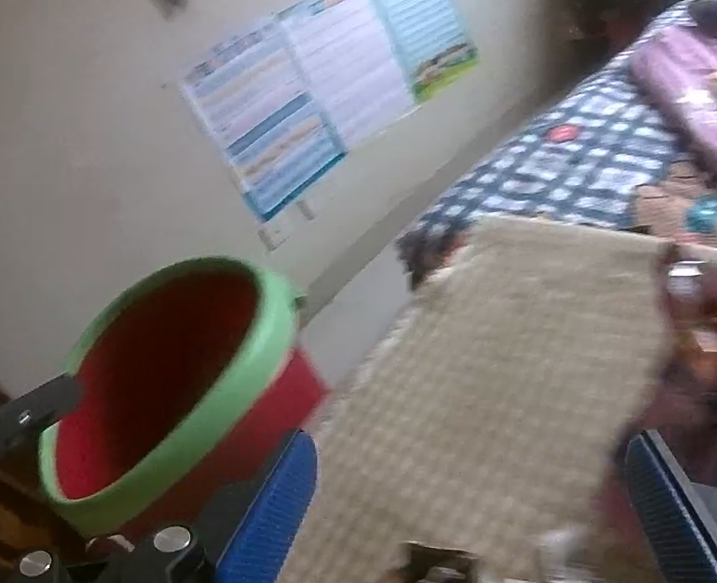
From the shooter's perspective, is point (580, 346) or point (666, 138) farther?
point (666, 138)

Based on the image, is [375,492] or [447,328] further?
[447,328]

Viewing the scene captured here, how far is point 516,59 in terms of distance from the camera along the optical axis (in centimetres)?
219.3

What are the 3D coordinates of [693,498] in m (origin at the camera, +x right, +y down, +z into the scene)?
(0.058, 0.038, 0.072)

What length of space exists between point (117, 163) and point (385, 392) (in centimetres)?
137.0

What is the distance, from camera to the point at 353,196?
189.8 cm

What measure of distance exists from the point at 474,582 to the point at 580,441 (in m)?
0.095

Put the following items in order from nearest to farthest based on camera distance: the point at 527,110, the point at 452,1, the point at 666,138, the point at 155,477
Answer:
the point at 155,477
the point at 666,138
the point at 452,1
the point at 527,110

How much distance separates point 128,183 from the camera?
1.415m

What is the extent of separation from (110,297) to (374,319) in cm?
86.9

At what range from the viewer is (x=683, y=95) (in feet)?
3.141

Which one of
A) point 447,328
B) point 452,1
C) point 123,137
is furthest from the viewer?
point 452,1

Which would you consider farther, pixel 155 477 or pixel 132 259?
pixel 132 259

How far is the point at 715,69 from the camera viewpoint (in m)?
0.960

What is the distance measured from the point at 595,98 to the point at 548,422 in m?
1.194

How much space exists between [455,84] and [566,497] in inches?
82.10

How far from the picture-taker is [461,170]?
7.130ft

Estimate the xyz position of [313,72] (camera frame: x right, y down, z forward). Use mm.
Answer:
(-180, -745, 1662)

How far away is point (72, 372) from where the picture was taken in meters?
0.416

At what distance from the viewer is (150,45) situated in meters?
1.326

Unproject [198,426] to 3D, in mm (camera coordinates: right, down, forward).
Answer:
(-90, 72, 268)

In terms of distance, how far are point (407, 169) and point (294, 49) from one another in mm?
680

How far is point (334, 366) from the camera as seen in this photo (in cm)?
164.4
